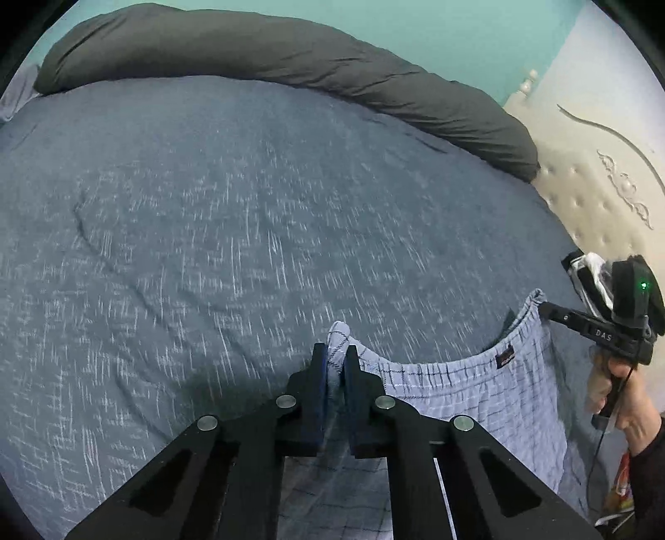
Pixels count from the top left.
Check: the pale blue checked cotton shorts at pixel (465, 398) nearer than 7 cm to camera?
no
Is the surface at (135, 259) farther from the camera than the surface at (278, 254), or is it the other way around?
the surface at (278, 254)
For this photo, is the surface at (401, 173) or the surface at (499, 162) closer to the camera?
the surface at (401, 173)
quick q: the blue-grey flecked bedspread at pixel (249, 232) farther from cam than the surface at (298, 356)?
yes
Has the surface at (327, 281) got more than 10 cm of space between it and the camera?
yes
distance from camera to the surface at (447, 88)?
55.8 cm
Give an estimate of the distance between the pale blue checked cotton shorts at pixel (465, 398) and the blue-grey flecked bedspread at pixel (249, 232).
21.1 cm
